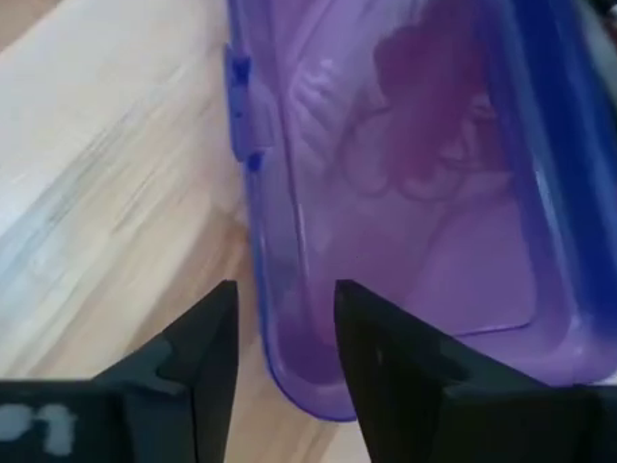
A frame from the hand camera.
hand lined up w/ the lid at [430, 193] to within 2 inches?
nope
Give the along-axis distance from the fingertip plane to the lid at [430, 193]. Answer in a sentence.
In the gripper's forward direction, the gap from the tips to the lid at [430, 193] measures 3.2 inches.
